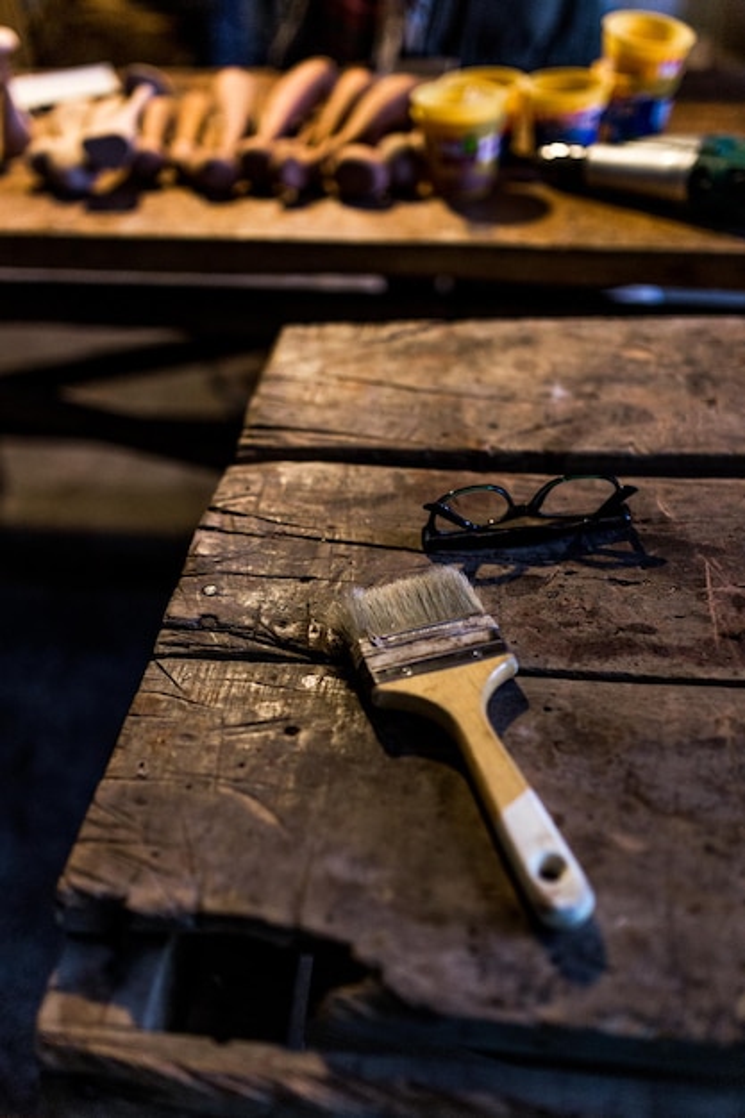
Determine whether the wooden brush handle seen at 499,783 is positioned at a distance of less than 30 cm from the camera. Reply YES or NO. NO
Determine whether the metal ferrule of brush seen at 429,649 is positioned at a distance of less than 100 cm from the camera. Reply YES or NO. YES
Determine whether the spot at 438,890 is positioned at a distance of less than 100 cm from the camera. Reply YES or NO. YES
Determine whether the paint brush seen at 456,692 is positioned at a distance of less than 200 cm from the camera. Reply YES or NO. YES
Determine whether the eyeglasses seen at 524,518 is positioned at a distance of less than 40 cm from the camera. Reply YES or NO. NO
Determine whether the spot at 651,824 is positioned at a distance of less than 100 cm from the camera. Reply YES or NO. YES
